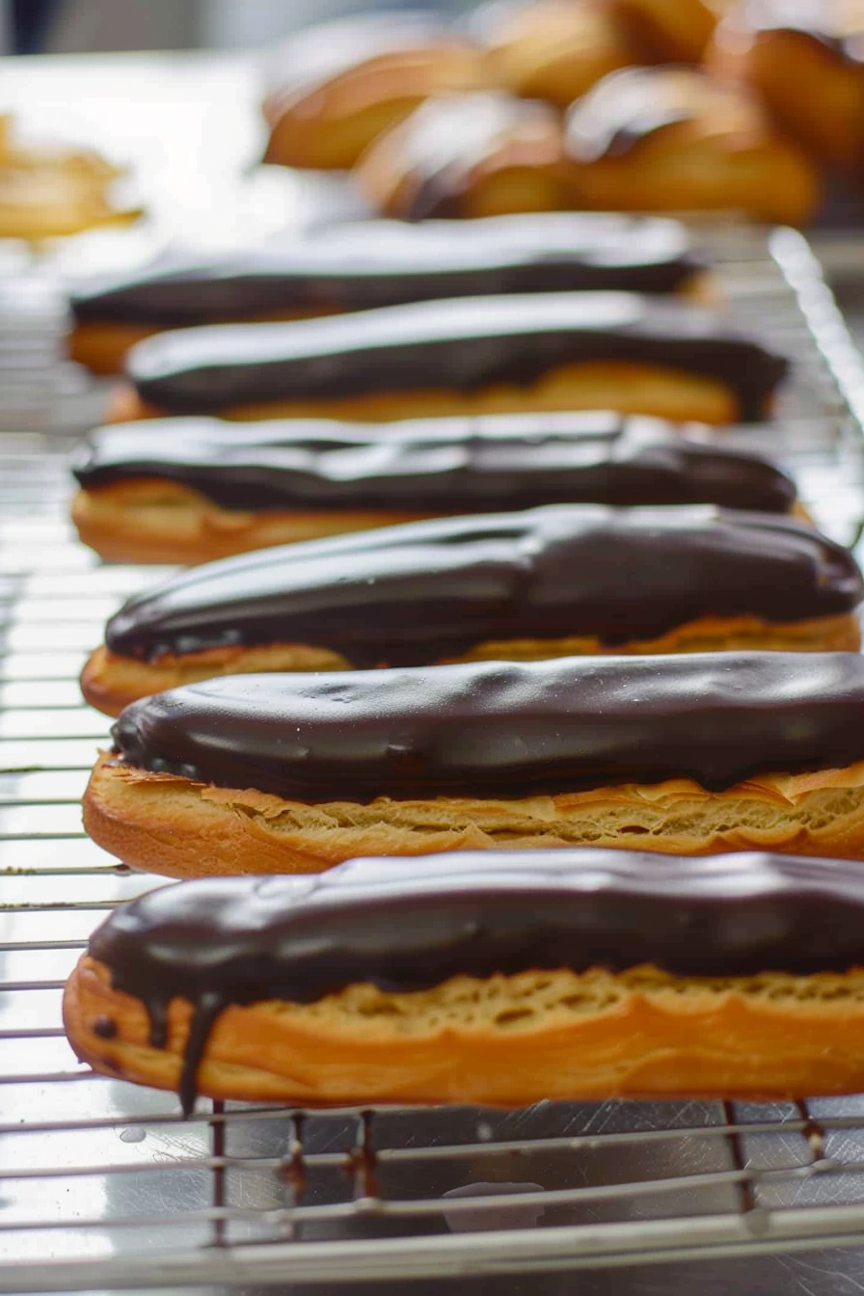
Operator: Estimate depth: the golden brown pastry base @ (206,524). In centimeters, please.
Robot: 44.1 cm.
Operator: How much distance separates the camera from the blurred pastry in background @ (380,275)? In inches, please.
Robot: 20.2 in.
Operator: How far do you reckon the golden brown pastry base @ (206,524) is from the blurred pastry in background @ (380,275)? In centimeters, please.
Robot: 9.6 cm.
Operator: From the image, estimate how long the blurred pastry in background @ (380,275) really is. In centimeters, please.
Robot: 13.3 cm.
